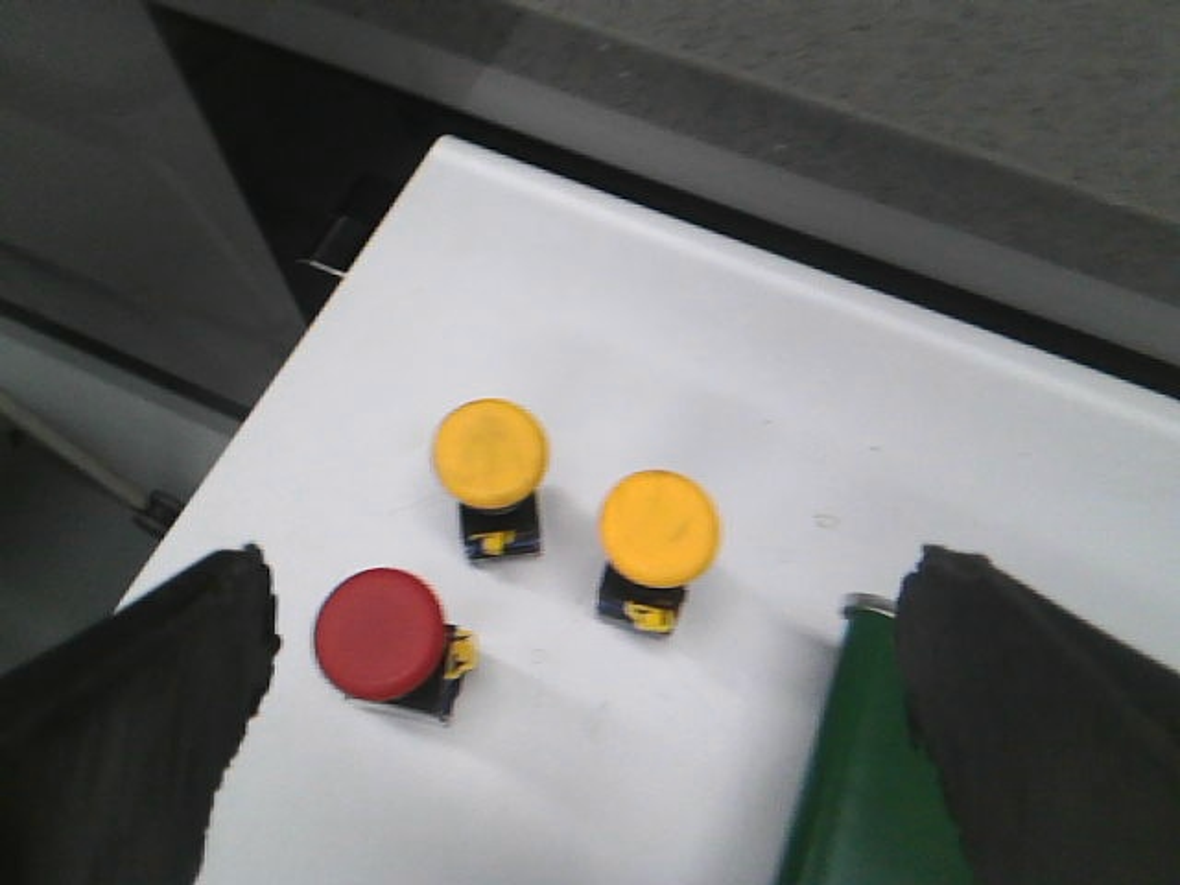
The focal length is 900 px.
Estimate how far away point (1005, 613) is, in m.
0.083
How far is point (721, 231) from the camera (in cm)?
43.1
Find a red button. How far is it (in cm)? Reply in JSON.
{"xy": [378, 625], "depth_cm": 26.3}
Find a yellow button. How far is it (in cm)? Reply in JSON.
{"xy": [657, 524], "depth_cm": 28.0}
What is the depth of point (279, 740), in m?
0.316
